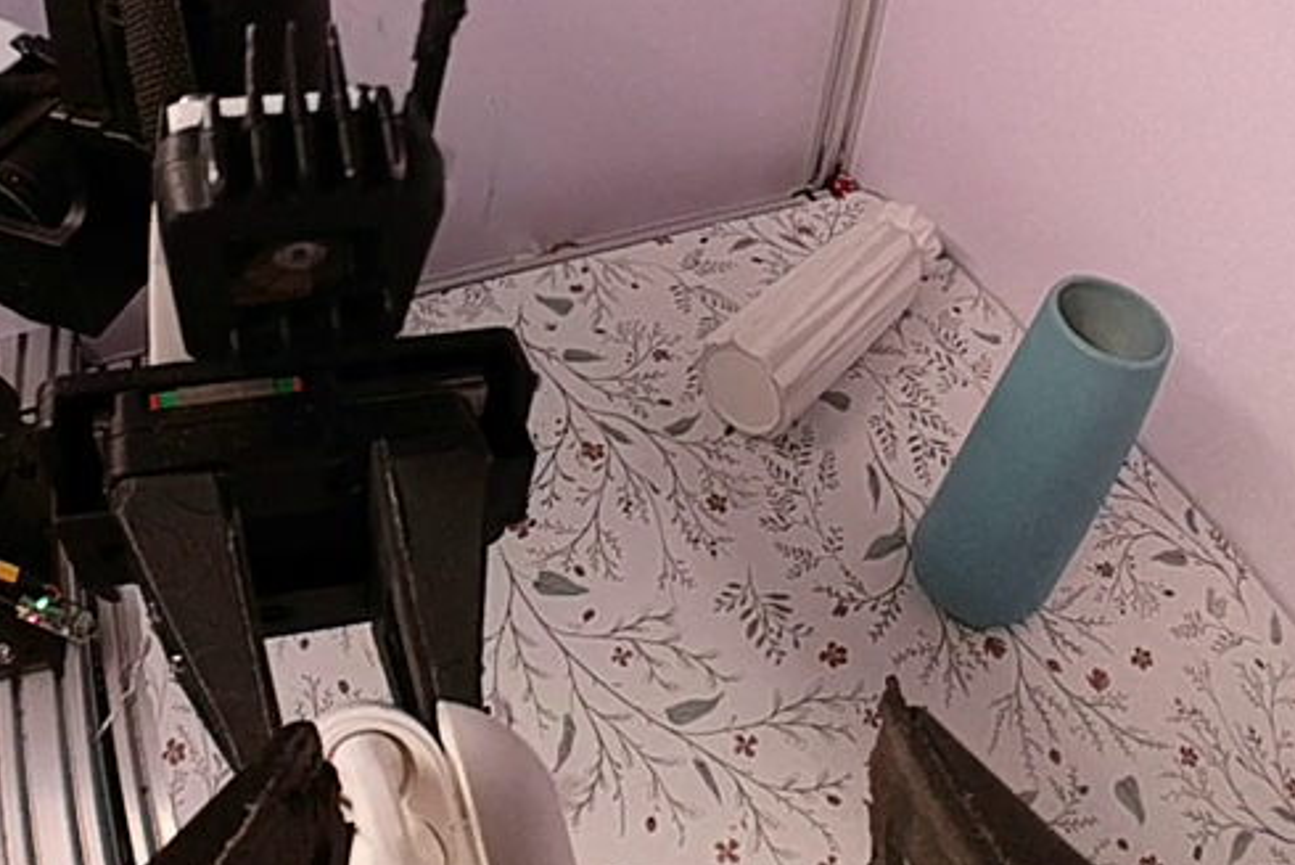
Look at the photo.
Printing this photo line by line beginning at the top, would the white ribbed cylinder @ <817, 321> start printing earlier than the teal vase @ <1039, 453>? yes
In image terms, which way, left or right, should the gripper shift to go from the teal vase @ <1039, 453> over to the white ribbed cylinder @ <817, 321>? left
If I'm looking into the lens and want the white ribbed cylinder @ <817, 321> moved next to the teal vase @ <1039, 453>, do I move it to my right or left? left
